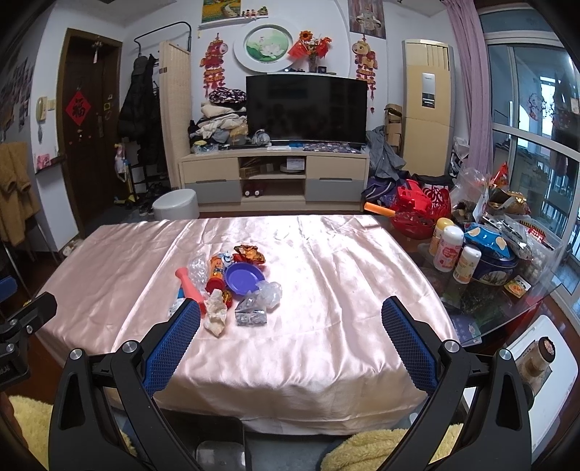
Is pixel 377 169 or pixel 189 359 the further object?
pixel 377 169

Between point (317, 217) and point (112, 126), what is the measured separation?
2.463m

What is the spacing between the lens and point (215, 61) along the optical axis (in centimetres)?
153.8

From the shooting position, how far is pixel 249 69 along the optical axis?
161.2cm

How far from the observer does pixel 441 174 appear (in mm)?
1544

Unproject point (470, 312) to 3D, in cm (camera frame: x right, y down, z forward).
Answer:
(37.5, 15.3, 33.0)

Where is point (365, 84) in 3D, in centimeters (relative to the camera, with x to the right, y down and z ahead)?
(70.0, -140.6, 159.6)

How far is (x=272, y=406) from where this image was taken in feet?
0.918

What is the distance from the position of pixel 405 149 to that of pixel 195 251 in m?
1.885

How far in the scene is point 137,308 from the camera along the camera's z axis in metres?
0.344

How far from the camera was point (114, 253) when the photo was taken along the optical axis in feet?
1.654

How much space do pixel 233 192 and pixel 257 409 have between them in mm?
1574

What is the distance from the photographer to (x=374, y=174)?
164.9 centimetres

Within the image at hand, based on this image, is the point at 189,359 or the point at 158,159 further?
the point at 158,159

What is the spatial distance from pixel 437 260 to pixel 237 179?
4.876 feet

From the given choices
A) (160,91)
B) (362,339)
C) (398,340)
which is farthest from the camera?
(160,91)

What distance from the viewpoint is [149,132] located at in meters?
1.630
